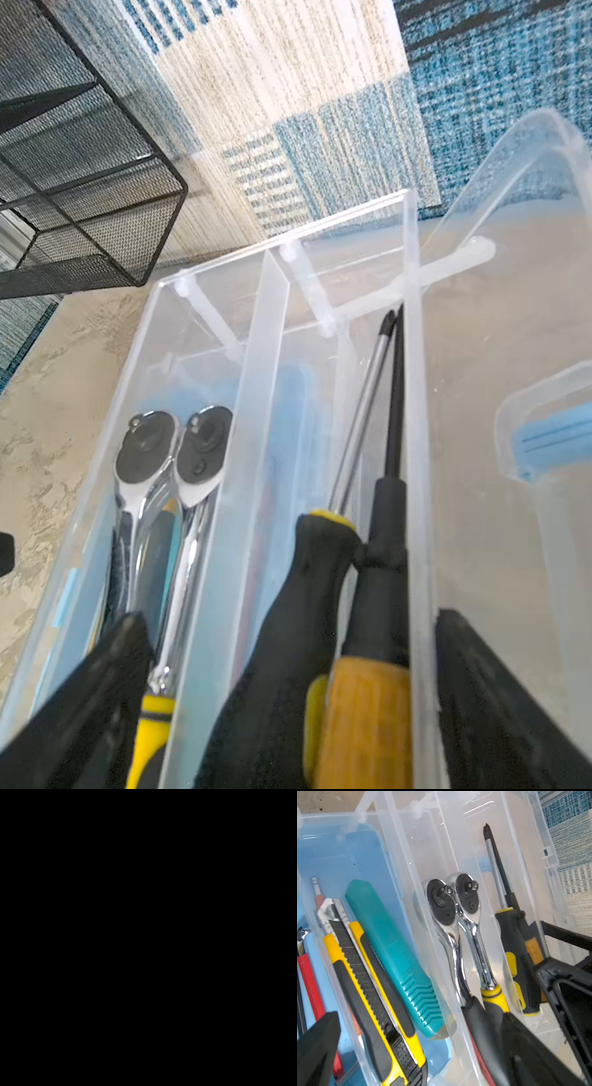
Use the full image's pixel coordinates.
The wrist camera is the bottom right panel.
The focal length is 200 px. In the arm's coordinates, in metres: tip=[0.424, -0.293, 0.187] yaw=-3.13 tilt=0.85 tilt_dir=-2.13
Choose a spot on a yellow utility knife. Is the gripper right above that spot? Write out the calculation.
Yellow utility knife: pixel (367, 985)
Where the gripper would land: (373, 1003)
Gap right in the image ~ -0.005 m
Gap up in the image ~ 0.012 m
Image right, in the arm's axes = (cos(yaw), sin(yaw)) = (cos(-3.13), sin(-3.13)) = (-1.000, -0.012)
Image up, in the arm's axes = (-sin(yaw), cos(yaw)) = (0.012, -1.000)
Move = gap right * image right + gap up * image up = -0.005 * (-1.000, -0.012) + 0.012 * (0.012, -1.000) = (0.005, -0.012) m
New position = tip + move = (0.424, -0.293) + (0.005, -0.012) = (0.429, -0.305) m
Length of the move = sqrt(0.005**2 + (-0.012)**2) = 0.013 m
Lined up (within 0.02 m)? 0.013 < 0.02, so yes
